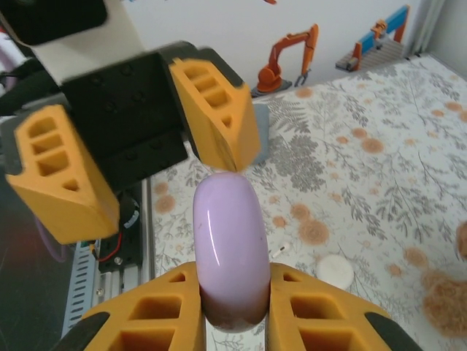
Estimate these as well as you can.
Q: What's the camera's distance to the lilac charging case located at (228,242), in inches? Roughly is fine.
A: 3 in
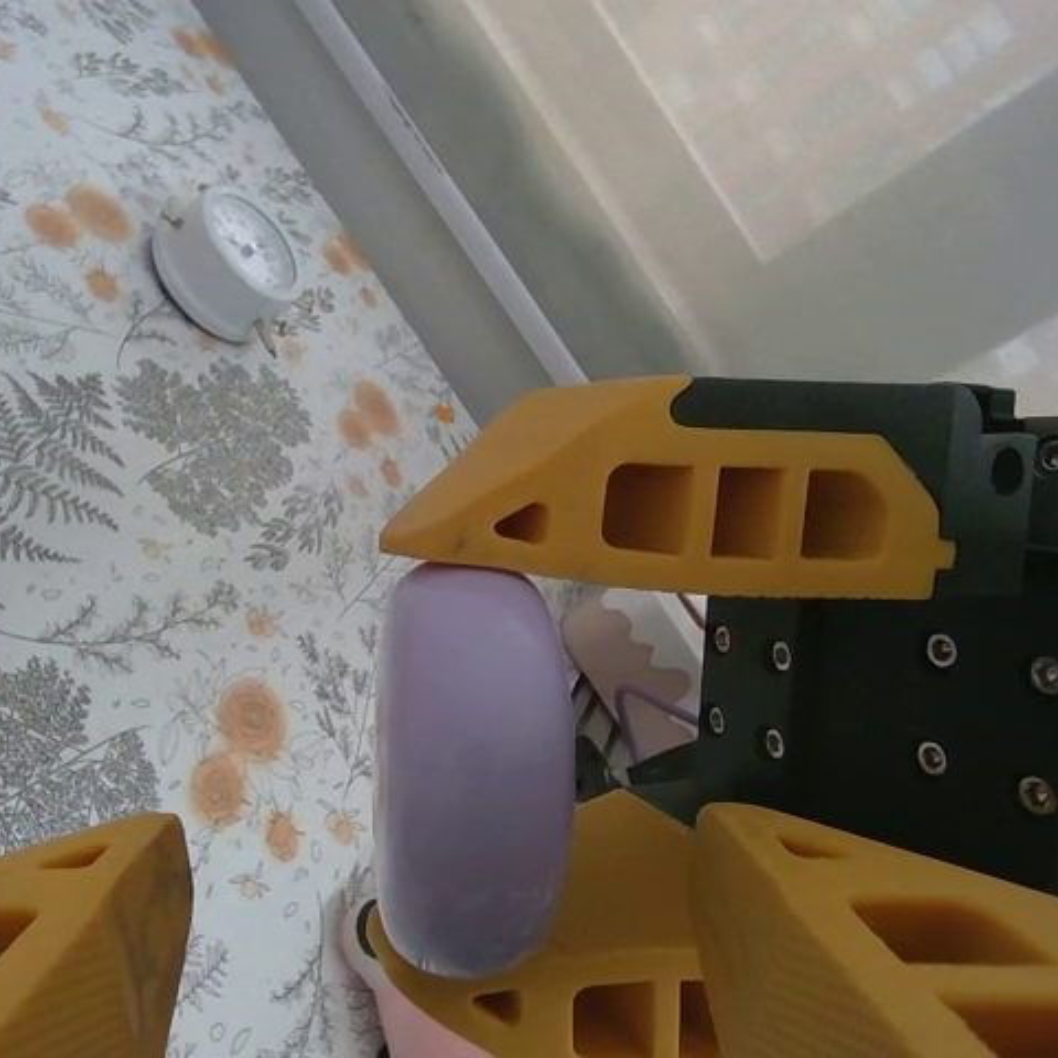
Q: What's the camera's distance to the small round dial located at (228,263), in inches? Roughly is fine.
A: 19 in
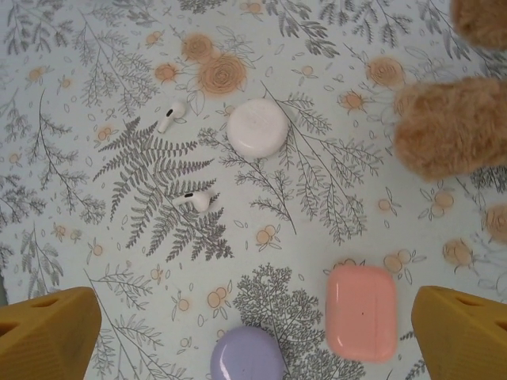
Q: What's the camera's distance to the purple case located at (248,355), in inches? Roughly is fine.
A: 8 in
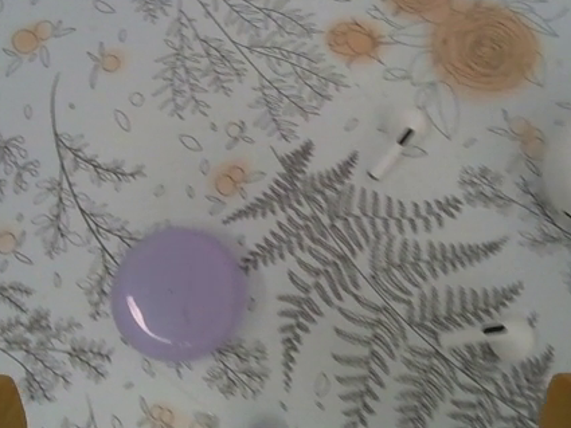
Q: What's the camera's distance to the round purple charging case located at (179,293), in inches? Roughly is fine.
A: 8 in
